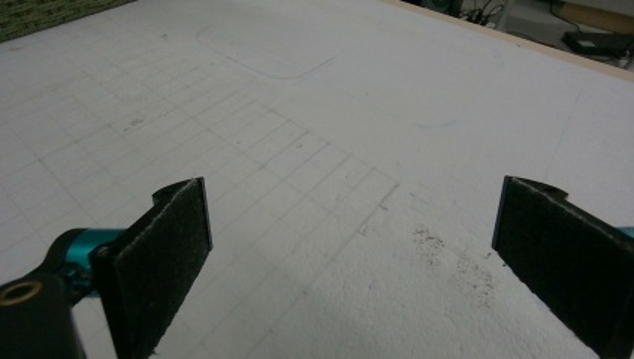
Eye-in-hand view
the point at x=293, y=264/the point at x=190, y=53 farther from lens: the point at x=190, y=53
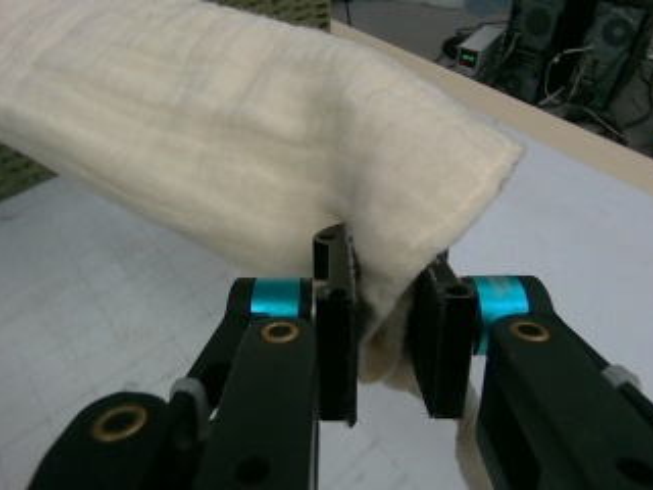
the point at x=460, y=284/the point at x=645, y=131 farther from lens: the point at x=645, y=131
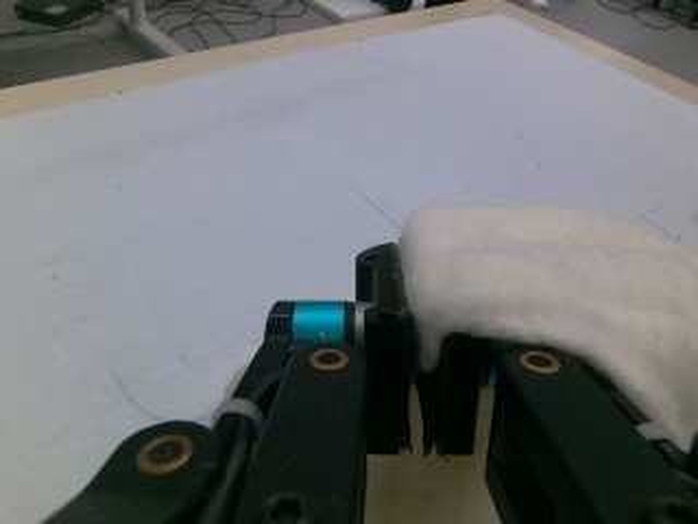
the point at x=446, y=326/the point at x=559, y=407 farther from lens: the point at x=446, y=326
